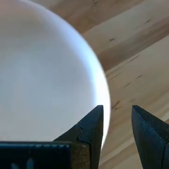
**Question:** Does the cream plate @ <16, 80> appear on the right-hand side relative to the gripper?
**Answer:** Nope

**Question:** Looking through the wrist camera, do I go up or down to face the cream plate @ <16, 80> head-on?
**Answer:** Up.

